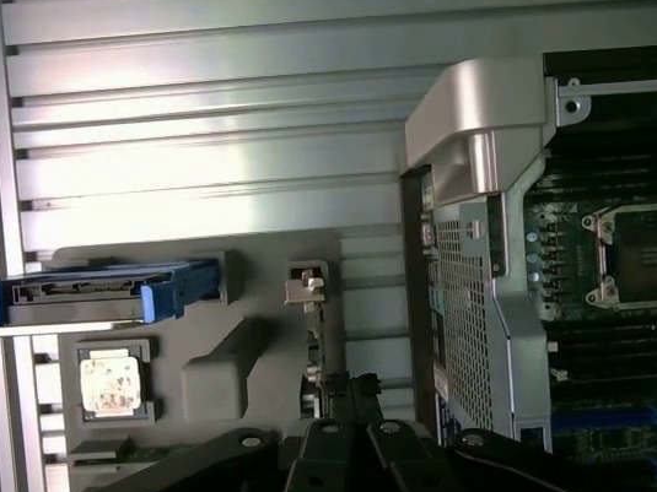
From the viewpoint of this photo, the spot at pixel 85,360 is 13.8 inches away.
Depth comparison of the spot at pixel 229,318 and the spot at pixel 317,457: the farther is the spot at pixel 229,318.
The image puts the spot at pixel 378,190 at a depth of 14.5 inches.
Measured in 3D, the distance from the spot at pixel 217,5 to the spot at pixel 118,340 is 10.3 inches.
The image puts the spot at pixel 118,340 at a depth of 13.8 inches.
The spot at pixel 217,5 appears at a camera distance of 14.4 inches.
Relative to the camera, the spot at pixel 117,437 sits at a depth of 14.2 inches.
